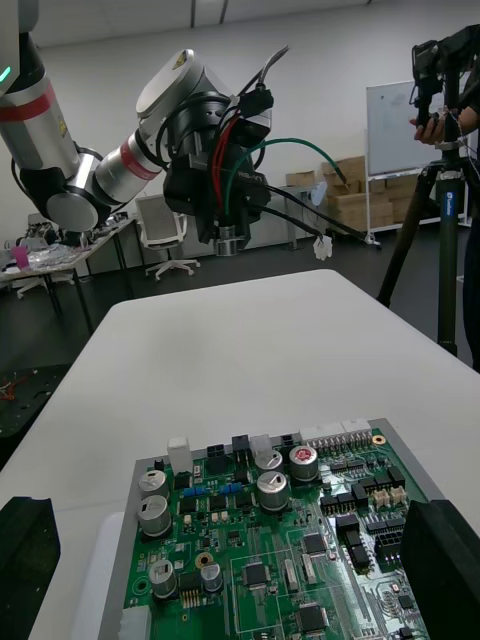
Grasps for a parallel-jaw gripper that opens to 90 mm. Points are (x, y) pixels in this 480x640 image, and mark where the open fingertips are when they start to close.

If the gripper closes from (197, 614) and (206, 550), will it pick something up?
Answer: Yes

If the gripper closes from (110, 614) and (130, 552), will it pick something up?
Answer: No

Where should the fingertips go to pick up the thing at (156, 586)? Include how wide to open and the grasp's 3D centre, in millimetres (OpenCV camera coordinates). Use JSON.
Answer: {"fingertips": [[180, 547], [184, 618]], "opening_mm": 38, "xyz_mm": [-26, 131, 197]}

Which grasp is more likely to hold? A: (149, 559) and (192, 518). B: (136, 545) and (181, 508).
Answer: B

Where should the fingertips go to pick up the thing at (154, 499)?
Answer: [[124, 532], [187, 511]]

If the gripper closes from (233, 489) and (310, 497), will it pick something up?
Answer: Yes

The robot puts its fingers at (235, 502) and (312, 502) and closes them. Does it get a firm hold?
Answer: Yes

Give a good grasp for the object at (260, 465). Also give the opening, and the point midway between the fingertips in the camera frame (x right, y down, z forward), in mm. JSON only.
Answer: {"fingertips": [[240, 486], [338, 478]], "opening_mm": 61, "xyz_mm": [34, 101, 245]}

